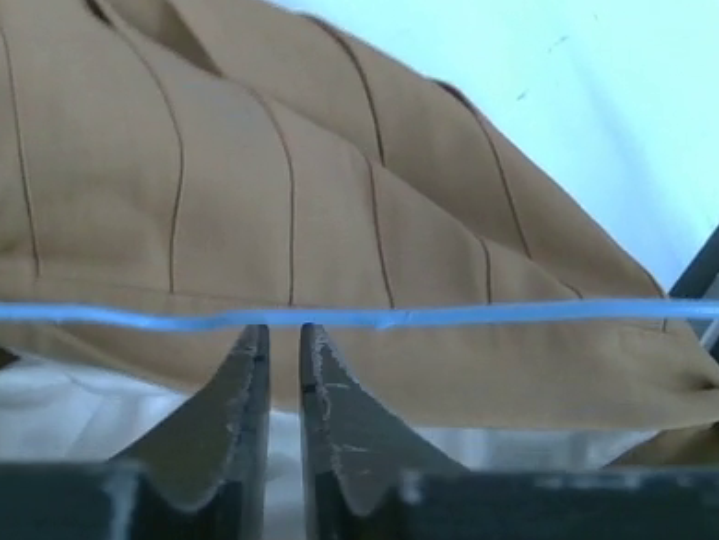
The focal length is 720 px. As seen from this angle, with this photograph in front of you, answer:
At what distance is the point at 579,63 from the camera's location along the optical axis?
0.466 meters

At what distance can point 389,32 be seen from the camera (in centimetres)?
37.3

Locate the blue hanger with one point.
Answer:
[434,316]

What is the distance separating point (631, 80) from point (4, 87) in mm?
427

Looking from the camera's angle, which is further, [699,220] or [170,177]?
[699,220]

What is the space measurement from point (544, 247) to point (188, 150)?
15.9 centimetres

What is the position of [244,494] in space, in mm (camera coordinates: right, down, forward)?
(-11, 21, 67)

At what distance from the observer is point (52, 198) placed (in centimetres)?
19.0

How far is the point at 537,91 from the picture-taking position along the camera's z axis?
43.7cm

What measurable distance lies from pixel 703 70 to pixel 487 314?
41.5cm

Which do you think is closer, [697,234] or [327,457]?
[327,457]

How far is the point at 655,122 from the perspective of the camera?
50.8 centimetres

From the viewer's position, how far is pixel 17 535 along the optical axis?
0.032 metres

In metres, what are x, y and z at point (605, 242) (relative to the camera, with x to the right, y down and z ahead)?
(0.102, -0.012, 0.312)

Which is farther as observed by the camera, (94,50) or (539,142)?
(539,142)

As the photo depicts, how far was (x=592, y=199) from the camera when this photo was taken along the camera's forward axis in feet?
1.491

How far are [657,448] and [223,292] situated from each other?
20.1 centimetres

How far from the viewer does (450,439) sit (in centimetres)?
27.6
